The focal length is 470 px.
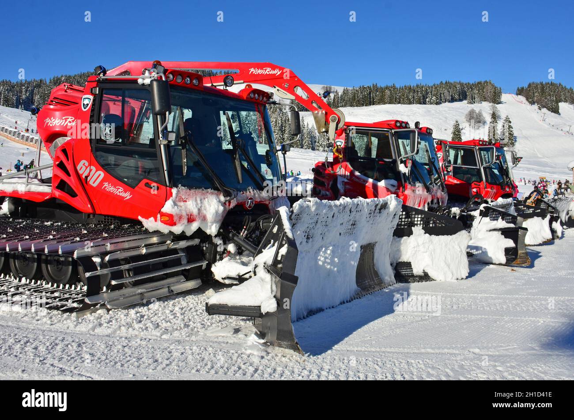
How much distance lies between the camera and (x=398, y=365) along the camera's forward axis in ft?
10.5

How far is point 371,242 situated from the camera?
588cm

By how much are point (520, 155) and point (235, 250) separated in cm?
7306

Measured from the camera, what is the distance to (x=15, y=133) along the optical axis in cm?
4322

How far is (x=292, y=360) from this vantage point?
10.7ft

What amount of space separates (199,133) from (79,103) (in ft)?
6.68

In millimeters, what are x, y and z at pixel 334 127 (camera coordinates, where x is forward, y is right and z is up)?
(9258, 922, 1620)

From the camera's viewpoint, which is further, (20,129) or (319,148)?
(319,148)

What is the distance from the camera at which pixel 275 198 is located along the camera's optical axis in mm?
5934

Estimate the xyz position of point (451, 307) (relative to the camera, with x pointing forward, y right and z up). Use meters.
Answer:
(4.95, 1.72, -1.02)

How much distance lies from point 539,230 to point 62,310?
34.3 ft

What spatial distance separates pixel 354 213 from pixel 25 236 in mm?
3595

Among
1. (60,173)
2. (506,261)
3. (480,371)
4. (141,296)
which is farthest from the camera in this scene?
(506,261)

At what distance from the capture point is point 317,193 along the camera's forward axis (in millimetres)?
9734

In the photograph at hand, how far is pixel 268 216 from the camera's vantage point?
5395 mm

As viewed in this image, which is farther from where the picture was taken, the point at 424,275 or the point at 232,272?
the point at 424,275

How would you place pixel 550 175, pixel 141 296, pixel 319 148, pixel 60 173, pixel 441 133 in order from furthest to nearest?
pixel 441 133
pixel 319 148
pixel 550 175
pixel 60 173
pixel 141 296

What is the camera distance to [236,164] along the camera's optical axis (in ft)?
17.7

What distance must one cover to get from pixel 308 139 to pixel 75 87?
66216mm

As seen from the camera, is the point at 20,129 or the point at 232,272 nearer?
the point at 232,272

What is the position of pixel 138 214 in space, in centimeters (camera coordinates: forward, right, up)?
(486, -153, -5)

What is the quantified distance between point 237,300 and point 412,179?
237 inches

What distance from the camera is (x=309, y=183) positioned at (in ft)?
34.7
